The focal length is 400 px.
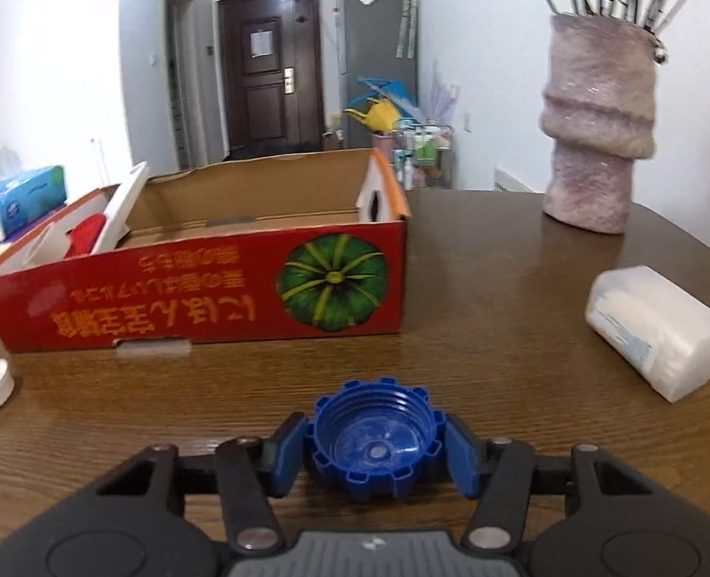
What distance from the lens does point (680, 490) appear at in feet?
0.375

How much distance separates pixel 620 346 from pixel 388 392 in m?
0.151

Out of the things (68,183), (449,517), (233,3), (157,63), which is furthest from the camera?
(233,3)

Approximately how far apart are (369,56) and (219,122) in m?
2.251

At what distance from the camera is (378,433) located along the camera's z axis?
138 mm

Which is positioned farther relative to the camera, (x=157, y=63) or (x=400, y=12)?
(x=157, y=63)

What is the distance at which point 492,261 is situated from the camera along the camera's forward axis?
311 millimetres

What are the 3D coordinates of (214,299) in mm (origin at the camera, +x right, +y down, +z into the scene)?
(-78, 5, 212)

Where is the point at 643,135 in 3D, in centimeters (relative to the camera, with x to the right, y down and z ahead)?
(29.0, -16.7, 30.4)

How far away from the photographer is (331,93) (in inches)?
160.91

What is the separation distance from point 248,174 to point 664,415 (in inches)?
16.12

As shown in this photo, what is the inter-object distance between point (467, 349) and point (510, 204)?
0.980ft

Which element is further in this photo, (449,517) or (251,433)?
(251,433)

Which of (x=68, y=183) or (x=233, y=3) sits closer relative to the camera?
(x=68, y=183)

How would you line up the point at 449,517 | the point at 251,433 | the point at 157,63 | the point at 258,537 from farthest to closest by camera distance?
1. the point at 157,63
2. the point at 251,433
3. the point at 449,517
4. the point at 258,537

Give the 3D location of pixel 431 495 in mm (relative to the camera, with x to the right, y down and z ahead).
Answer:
(28, 75, 129)

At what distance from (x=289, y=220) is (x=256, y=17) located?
4.509m

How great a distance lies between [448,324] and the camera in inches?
9.31

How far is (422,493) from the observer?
0.422 ft

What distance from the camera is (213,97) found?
381.7 centimetres

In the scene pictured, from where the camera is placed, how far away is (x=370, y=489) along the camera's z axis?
0.392 ft

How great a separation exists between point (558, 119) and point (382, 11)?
2.646 m

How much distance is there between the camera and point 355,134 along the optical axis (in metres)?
2.743
